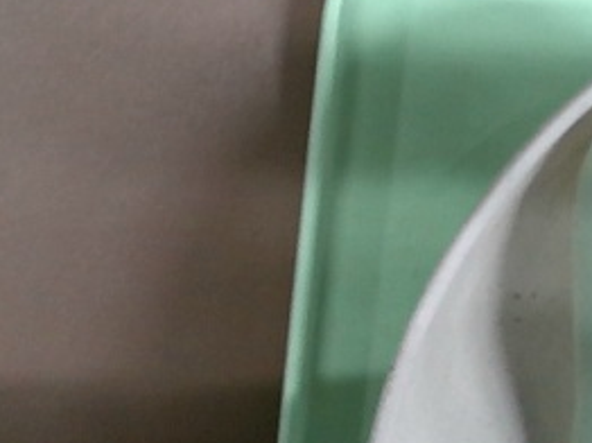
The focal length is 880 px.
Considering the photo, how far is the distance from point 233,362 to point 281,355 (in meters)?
0.01

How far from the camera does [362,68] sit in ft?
0.67

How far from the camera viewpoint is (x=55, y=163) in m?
0.20

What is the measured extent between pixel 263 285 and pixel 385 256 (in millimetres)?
30

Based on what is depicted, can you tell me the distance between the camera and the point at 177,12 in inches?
7.81

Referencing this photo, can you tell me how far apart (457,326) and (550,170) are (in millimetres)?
35

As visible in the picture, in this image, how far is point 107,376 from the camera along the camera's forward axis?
0.21 m

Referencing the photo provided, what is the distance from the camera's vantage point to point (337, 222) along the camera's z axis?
0.21 m

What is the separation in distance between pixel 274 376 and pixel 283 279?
0.080 ft

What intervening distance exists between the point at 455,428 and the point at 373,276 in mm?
52

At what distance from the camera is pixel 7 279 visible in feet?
0.66

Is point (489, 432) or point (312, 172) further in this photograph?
point (312, 172)

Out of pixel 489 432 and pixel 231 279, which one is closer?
pixel 489 432

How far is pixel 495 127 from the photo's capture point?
212 millimetres

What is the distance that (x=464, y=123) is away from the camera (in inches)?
8.30

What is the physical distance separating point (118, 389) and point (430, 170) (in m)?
0.09

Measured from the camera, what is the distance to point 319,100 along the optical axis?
0.649 ft

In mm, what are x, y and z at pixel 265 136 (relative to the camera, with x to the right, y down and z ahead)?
(-6, -20, 208)

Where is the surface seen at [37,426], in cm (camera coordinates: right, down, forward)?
(-5.8, 4.6, 20.7)

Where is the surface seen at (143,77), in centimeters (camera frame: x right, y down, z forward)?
(-3.3, -3.1, 19.9)
